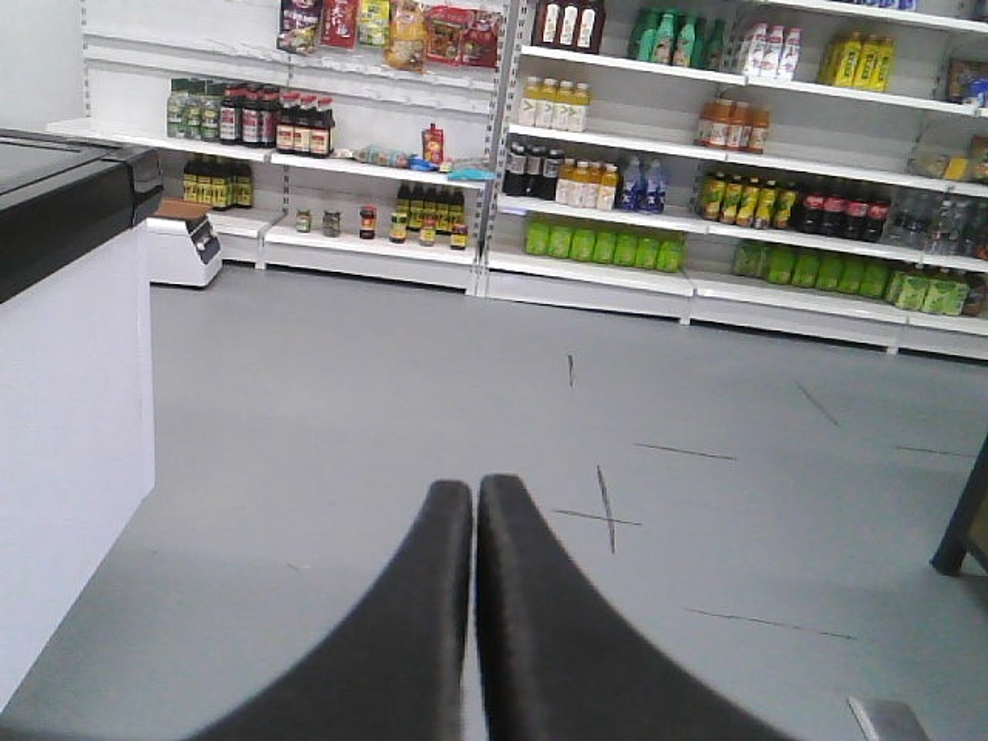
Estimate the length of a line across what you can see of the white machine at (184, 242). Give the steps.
Actual size ≈ 32.4 cm
Edges: (184, 203), (184, 284)
Size in the image = 284 - 203 = 81 px
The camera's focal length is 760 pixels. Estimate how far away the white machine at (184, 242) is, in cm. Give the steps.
Depth = focal length · actual size / size in the image = 760 · 32.4 / 81 = 304.0 cm
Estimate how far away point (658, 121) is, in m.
3.37
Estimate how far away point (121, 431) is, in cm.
100.5
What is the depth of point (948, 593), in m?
1.72
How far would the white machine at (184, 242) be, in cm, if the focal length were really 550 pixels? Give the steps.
Depth = focal length · actual size / size in the image = 550 · 32.4 / 81 = 220.0 cm
